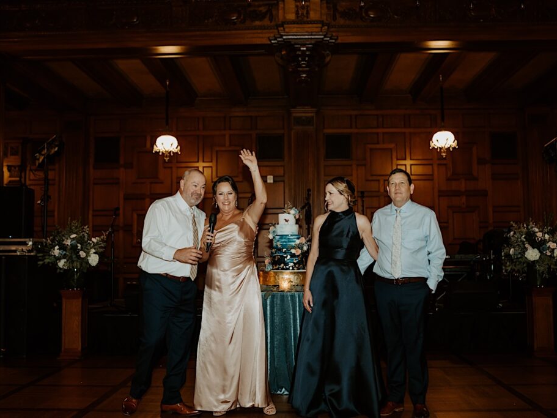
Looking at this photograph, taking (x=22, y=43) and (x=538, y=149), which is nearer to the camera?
(x=22, y=43)

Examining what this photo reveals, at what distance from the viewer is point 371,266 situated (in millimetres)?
7267

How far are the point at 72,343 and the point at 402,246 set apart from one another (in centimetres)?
403

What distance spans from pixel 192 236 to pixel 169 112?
7428 millimetres

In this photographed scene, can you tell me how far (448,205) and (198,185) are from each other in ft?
25.5

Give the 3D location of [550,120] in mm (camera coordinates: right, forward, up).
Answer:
(5375, 10185, 1751)

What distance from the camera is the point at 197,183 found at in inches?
139

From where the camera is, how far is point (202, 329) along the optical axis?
3518 mm

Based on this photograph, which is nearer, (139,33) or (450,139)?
(139,33)

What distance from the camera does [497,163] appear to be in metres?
10.3

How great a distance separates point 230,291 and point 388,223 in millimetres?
1188

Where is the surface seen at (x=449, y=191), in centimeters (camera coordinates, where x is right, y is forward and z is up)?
(338, 1024, 35)

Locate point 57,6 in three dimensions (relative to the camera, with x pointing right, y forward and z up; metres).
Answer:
(-3.01, 7.09, 2.76)

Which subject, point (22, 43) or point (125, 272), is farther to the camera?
point (125, 272)

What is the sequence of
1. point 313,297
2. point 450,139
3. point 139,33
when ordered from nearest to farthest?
point 313,297
point 139,33
point 450,139

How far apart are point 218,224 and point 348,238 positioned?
0.89m

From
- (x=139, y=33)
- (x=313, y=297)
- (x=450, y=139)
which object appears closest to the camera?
(x=313, y=297)

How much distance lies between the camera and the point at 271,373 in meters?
4.20

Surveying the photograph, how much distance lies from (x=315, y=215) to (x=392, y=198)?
21.8 ft

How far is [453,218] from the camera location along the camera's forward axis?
402 inches

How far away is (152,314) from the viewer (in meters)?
3.47

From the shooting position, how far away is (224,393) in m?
3.46

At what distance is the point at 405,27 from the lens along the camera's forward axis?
22.8 feet
